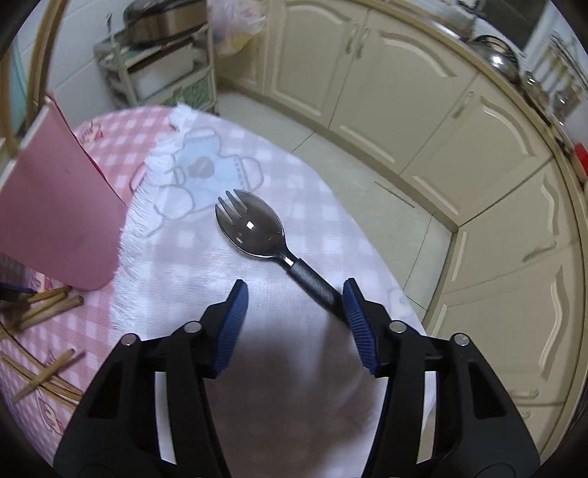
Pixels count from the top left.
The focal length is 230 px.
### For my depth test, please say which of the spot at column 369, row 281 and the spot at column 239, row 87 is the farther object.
The spot at column 239, row 87 is further.

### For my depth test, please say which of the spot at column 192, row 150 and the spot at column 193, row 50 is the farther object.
The spot at column 193, row 50 is further.

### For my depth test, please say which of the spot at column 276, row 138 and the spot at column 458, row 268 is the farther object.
The spot at column 276, row 138 is further.

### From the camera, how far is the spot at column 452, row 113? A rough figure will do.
I'd estimate 24 inches.

